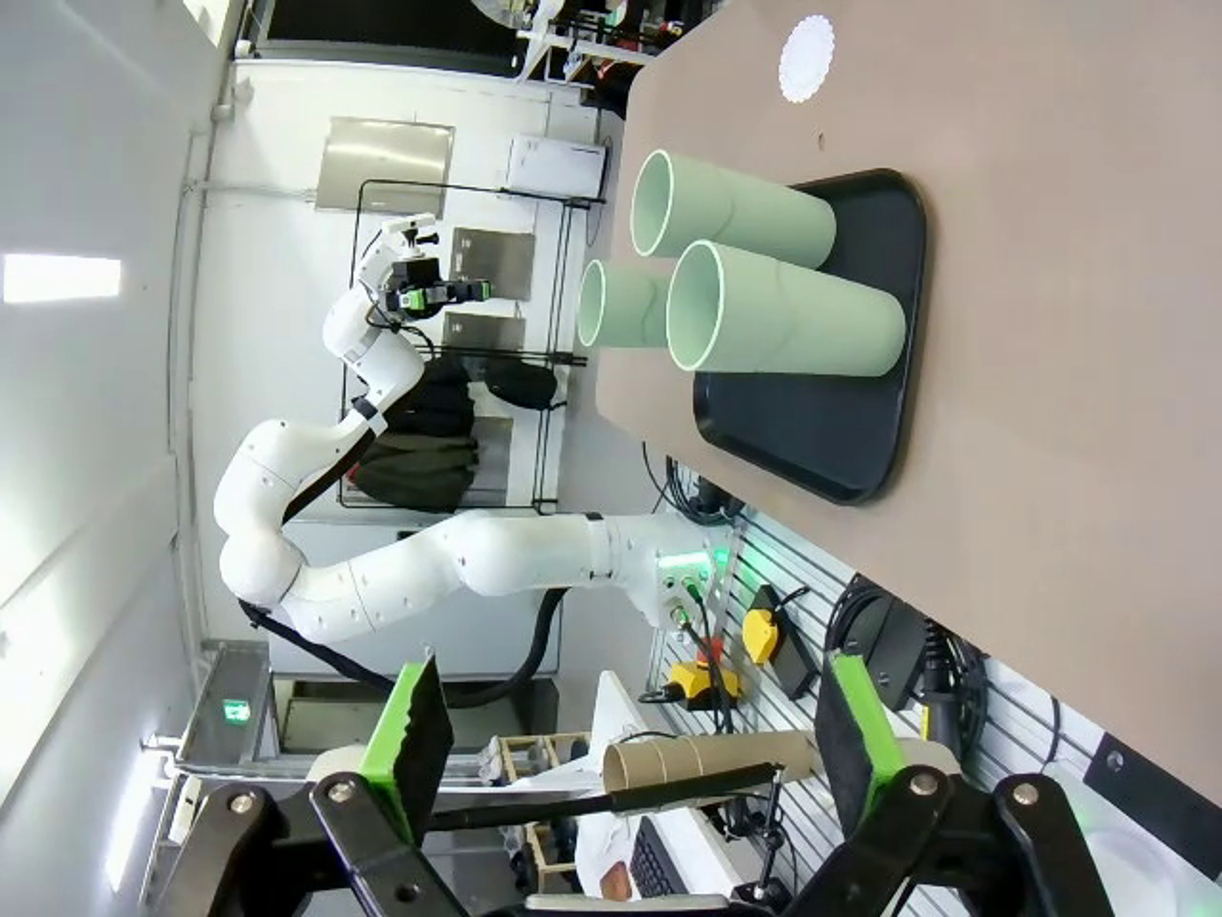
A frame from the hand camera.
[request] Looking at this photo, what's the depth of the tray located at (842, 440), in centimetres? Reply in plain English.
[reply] The tray located at (842, 440) sits 54.3 cm from the camera.
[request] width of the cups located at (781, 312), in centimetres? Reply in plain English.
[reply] Edge to edge, the cups located at (781, 312) spans 7.5 cm.
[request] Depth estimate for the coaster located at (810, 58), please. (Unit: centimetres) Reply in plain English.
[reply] The distance between the lens and the coaster located at (810, 58) is 56.1 cm.
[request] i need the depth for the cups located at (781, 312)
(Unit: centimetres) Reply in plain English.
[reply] Measured from the camera, the cups located at (781, 312) is 42.5 cm away.
